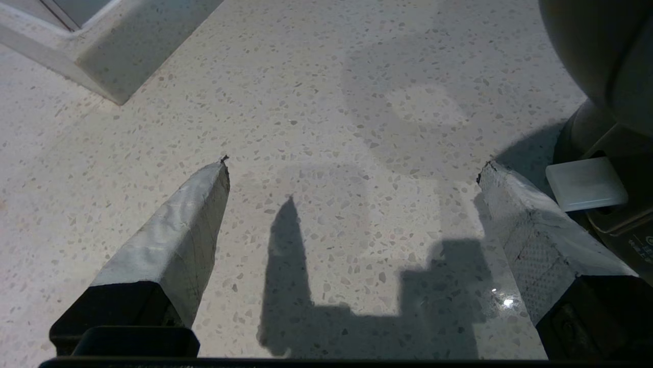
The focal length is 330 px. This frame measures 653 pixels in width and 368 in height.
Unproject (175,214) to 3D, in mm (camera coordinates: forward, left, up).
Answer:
(94, 45, -8)

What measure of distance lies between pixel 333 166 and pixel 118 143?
0.479 feet

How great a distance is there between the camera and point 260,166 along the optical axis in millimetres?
191

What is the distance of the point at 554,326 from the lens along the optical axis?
80mm

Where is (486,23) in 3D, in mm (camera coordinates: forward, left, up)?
(216, -105, 110)

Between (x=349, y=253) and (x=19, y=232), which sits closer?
(x=349, y=253)

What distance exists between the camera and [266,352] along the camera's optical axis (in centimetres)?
14.6

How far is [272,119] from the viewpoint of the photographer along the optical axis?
0.674ft

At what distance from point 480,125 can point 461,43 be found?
66mm

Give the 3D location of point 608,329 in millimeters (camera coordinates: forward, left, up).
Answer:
(64, -55, -28)

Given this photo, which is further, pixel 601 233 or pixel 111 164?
pixel 111 164

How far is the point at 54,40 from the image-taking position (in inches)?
8.00

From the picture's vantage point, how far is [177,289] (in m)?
0.08

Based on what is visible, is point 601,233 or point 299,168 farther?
point 299,168

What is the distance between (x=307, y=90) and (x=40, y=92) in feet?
0.70

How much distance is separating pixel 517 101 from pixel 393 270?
12.1cm

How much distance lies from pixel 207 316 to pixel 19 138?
20.1 cm

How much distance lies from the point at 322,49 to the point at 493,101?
11.6 centimetres

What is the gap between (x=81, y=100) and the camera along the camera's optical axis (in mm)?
238

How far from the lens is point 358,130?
19.3 centimetres

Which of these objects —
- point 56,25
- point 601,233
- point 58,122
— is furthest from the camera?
point 58,122

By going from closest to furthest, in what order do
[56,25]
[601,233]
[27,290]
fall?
1. [601,233]
2. [27,290]
3. [56,25]

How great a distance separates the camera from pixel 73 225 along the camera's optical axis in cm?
19.1
